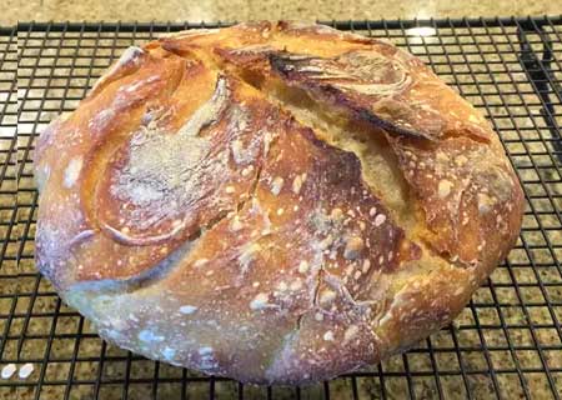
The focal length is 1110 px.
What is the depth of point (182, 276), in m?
0.500
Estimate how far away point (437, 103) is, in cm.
56.4
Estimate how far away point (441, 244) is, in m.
0.518
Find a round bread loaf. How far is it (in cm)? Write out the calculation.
Position in the image: (271, 203)
Edge pixels: (39, 206), (522, 199)
Size in the image = sqrt((522 - 39)^2 + (206 - 199)^2) = 483 px
Actual size ≈ 22.5 cm
Depth = focal length * actual size / size in the image = 1110 * 22.5 / 483 = 51.7 cm
